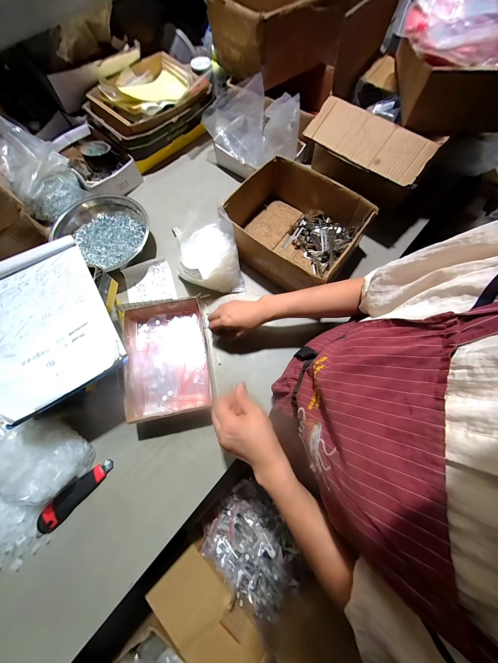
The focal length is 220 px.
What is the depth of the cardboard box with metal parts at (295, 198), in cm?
59.2
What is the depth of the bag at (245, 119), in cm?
65.3
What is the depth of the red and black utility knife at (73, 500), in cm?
45.2
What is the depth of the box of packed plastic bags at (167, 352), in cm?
50.9
